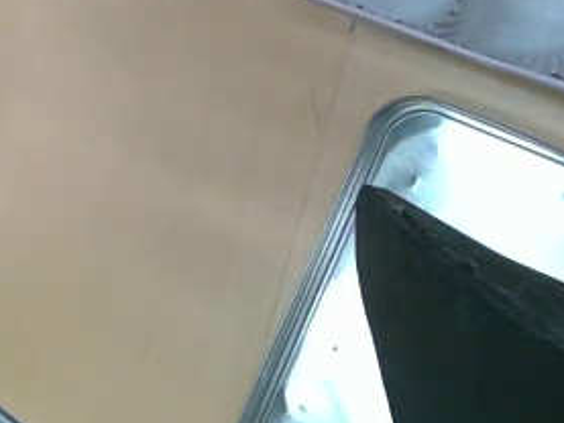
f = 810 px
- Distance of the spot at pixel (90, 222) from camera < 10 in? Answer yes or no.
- No
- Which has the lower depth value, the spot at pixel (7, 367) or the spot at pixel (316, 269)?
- Closer: the spot at pixel (316, 269)
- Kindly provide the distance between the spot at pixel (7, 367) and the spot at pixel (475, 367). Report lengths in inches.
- They're about 15.3 in apart.
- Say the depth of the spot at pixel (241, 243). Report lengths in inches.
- It's roughly 14.4 in from the lens.
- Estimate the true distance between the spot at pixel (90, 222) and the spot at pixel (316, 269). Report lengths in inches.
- Roughly 5.1 in in a straight line.
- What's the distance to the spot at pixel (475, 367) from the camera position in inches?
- Maybe 4.0 in.
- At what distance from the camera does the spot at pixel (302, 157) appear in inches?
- 13.8 in.
